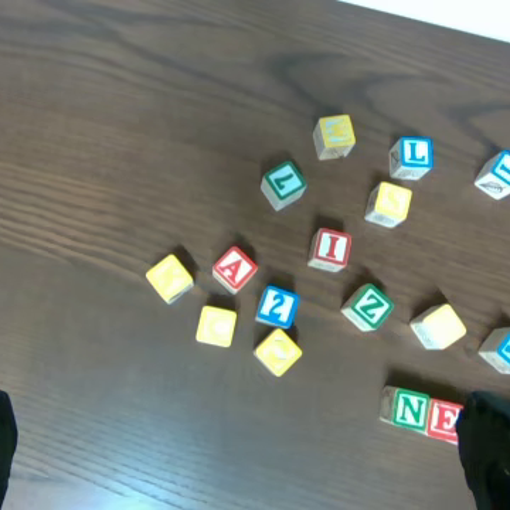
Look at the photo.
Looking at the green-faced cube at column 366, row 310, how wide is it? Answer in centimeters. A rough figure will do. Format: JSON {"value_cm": 3}
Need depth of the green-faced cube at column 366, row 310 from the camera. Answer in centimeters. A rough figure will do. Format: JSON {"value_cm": 40}
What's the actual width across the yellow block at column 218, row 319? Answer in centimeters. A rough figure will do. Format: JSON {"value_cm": 3}
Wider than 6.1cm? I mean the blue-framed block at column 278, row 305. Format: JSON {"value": false}
